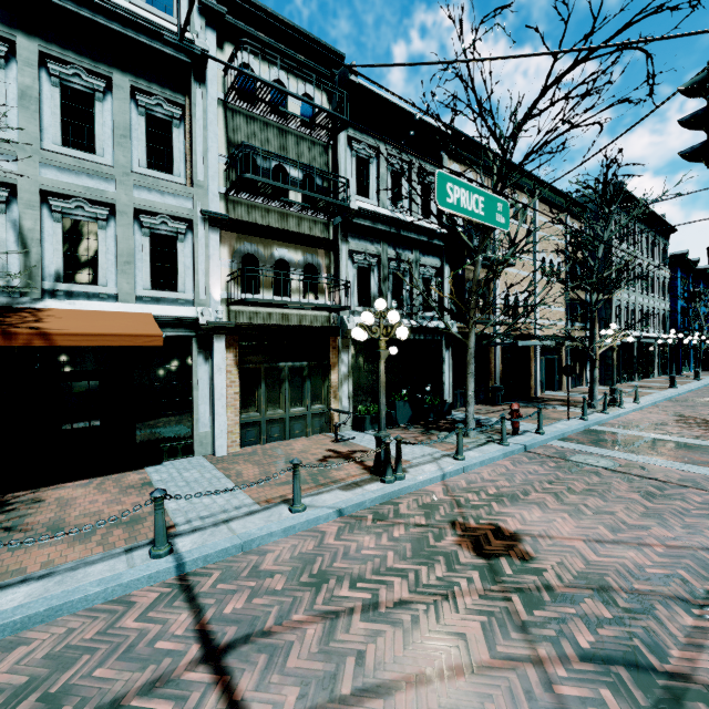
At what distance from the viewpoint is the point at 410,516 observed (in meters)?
5.87

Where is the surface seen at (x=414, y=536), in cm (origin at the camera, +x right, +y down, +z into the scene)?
(89, 269, 524)

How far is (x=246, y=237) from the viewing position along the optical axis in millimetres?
9953

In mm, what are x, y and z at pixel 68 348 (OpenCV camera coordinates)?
(-6955, -148, 8609)

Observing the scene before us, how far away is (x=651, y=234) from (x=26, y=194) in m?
39.3

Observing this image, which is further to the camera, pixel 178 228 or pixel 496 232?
pixel 496 232

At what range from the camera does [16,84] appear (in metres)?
7.30

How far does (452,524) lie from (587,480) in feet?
12.3

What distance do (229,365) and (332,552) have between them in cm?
590

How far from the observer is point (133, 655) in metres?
3.24

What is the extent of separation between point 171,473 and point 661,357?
131ft

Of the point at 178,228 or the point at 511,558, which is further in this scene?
the point at 178,228

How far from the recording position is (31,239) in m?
7.07

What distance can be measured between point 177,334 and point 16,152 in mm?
4506

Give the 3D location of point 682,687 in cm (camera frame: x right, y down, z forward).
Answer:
(266, 270, 287)

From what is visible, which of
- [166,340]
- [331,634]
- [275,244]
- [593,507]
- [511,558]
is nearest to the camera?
[331,634]

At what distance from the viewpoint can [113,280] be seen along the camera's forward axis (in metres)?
8.05

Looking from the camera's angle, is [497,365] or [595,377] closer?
[595,377]

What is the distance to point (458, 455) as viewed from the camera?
8359mm

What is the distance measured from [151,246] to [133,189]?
49.8 inches

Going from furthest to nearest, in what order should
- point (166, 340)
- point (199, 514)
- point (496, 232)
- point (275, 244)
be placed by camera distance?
point (496, 232)
point (275, 244)
point (166, 340)
point (199, 514)

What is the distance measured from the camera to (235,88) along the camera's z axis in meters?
9.11

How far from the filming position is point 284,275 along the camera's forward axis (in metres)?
10.8
